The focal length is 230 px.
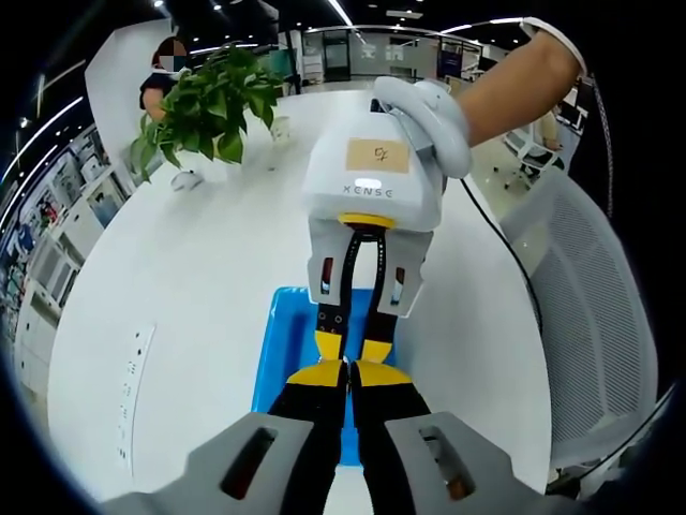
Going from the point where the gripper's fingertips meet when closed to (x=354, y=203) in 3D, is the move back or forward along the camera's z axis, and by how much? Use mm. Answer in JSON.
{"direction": "back", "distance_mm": 26}

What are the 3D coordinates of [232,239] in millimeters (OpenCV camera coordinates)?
(-201, -32, 356)

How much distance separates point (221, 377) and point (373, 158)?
27.5 cm

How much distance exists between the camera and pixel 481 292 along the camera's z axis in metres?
0.27

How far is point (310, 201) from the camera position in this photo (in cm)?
9.4

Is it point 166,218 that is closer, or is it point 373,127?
point 373,127

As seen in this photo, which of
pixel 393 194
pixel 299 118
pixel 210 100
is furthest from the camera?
pixel 299 118

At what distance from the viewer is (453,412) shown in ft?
0.59

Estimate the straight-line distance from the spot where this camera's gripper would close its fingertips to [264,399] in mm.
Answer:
120

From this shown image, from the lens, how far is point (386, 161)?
8.5 centimetres

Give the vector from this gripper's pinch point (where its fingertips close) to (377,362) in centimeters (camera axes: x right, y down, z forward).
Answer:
(1.9, 1.9, 4.1)

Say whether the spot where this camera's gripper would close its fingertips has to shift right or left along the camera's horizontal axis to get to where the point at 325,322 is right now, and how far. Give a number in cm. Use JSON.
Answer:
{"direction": "left", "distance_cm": 2.0}

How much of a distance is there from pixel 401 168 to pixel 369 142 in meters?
0.02

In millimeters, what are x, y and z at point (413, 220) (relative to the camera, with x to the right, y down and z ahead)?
(28, -16, 93)

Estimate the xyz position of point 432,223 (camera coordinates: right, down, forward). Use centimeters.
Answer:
(4.1, -1.7, 10.3)

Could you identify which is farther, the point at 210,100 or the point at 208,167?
the point at 208,167

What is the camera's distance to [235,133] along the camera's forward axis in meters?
0.37

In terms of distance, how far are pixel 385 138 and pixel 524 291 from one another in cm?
32.2

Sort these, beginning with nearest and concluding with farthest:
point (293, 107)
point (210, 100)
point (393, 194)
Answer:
point (393, 194) < point (210, 100) < point (293, 107)

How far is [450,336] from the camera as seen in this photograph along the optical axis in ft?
0.78

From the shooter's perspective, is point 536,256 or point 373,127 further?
point 536,256

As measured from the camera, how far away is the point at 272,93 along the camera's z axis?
365mm

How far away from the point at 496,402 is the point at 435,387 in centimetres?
8.3

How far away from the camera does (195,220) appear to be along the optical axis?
0.40 m

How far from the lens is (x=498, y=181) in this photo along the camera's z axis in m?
1.77

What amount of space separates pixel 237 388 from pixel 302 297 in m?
0.14

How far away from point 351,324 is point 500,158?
9.654 ft
